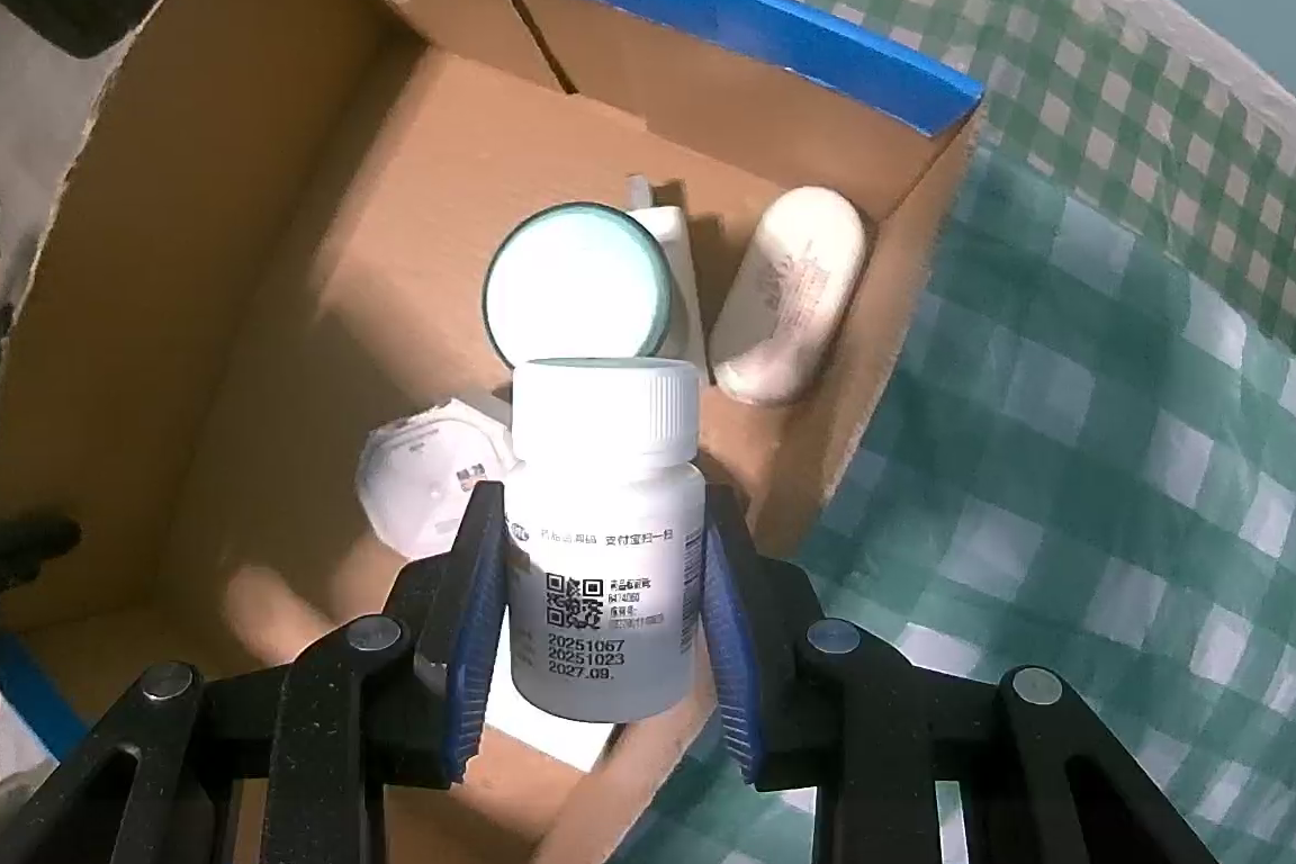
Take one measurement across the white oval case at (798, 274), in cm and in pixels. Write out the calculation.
Physical size ≈ 7.3 cm
Opposite edges: (742, 403), (835, 191)
Size in pixels = √((835 − 742)² + (403 − 191)²) = 232 px
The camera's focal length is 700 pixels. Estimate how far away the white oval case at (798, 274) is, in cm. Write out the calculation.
Depth = focal length × physical size ÷ size in pixels = 700 × 7.3 ÷ 232 = 22.0 cm
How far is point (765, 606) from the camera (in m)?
0.085
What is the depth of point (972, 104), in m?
0.125
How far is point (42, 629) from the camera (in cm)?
20.1
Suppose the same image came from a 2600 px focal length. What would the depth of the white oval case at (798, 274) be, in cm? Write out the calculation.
Depth = focal length × physical size ÷ size in pixels = 2600 × 7.3 ÷ 232 = 81.8 cm
